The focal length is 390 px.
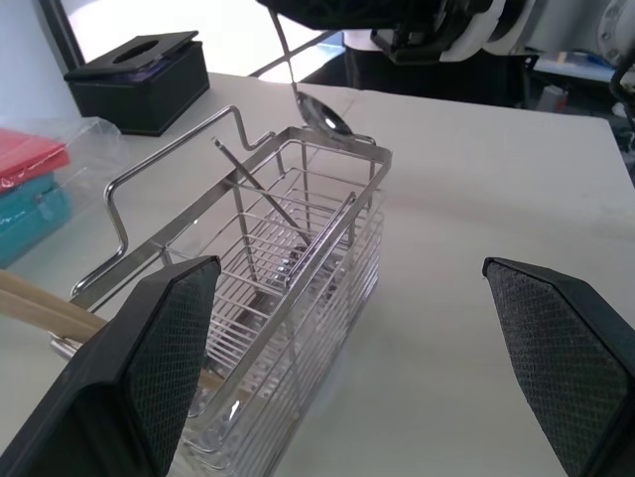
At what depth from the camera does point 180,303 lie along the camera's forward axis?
0.075 metres

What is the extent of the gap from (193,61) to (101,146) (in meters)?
0.252

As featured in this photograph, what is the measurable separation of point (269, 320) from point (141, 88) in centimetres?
49.5

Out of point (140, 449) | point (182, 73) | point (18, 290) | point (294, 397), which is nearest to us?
point (140, 449)

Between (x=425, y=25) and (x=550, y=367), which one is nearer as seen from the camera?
(x=550, y=367)

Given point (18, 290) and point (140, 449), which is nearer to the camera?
point (140, 449)

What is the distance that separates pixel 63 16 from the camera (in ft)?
2.431

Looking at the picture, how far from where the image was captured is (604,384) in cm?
6.0

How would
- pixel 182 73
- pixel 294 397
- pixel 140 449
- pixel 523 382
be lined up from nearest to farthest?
1. pixel 140 449
2. pixel 523 382
3. pixel 294 397
4. pixel 182 73

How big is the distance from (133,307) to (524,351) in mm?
80

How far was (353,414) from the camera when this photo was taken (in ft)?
0.873

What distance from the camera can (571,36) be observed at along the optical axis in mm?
224

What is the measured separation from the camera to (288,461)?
246 mm

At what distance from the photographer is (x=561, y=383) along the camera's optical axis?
0.235ft

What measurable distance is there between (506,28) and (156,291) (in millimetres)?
247

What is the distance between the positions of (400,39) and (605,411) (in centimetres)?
20.9

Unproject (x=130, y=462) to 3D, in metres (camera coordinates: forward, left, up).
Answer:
(0.062, 0.030, -0.035)

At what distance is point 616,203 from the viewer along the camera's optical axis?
1.421 feet

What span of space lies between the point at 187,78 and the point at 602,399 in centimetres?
69.2

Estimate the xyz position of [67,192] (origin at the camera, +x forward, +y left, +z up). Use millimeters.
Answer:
(436, 281, 54)

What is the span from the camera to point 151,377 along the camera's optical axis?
63mm

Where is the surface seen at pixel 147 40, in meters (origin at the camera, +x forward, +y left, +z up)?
(0.637, 0.280, 0.328)

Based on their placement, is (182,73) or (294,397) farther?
(182,73)
